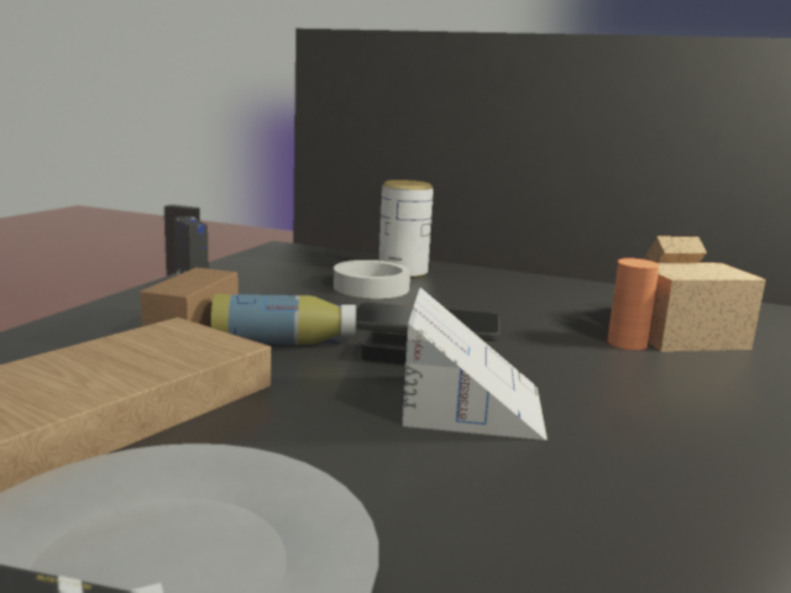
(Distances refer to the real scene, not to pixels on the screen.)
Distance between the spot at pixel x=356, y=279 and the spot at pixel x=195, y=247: 189 mm
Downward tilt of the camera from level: 16°
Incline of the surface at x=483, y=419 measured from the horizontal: 90°
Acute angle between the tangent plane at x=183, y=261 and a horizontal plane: 90°
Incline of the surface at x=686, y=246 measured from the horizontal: 37°
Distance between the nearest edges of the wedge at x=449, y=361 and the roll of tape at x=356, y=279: 243 mm
